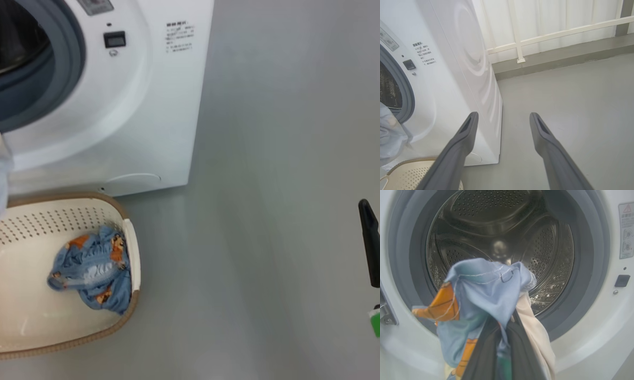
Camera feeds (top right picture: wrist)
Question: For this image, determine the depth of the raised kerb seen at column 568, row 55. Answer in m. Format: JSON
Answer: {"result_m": 1.097}

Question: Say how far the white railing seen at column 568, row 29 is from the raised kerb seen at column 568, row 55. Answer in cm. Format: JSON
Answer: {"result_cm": 21.6}

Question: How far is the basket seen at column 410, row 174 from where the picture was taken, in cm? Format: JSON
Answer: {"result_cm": 48.0}

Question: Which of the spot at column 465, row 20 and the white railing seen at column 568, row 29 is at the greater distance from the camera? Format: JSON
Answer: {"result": "white railing seen at column 568, row 29"}

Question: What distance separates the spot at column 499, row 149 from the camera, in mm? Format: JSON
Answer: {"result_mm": 559}

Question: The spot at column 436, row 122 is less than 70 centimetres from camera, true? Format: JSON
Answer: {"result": true}

